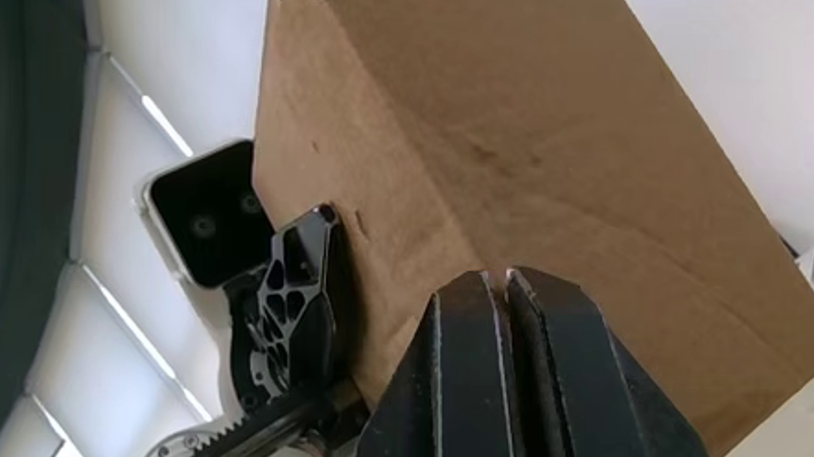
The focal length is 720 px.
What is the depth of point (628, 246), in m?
0.12
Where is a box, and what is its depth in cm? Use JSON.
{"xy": [490, 129], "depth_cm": 12.3}
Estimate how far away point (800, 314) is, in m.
0.13
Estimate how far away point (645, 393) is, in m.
0.07
